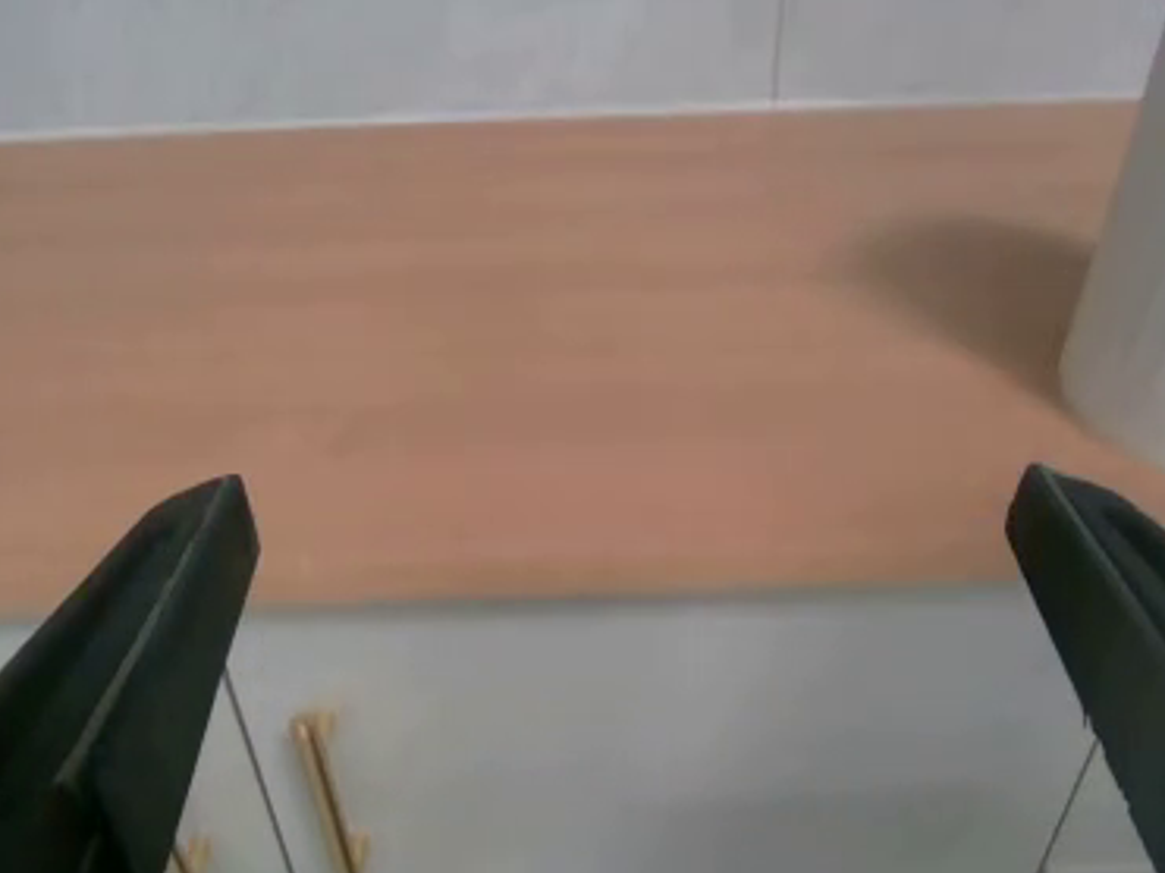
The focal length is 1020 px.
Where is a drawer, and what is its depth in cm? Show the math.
Location: (708, 805)
Opposite edges: (289, 848), (1052, 824)
Span in pixels = sqrt((1052 - 289)^2 + (848 - 824)^2) = 763 px
True span ≈ 36.0 cm
Depth = focal length * true span / span in pixels = 1020 * 36.0 / 763 = 48.1 cm
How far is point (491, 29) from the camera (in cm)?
76.3
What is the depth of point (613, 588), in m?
0.35
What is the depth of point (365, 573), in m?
0.35
